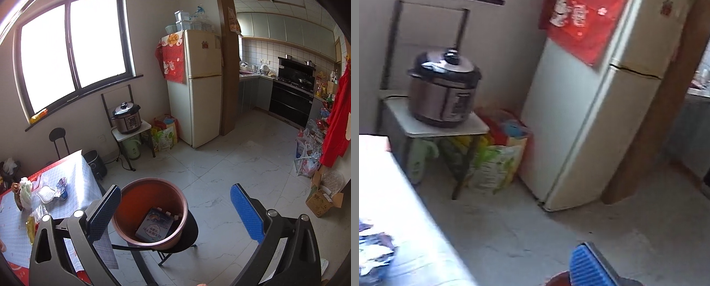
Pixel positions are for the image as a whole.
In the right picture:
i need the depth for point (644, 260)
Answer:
It's 1.820 meters away.
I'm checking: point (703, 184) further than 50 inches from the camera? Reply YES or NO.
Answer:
YES
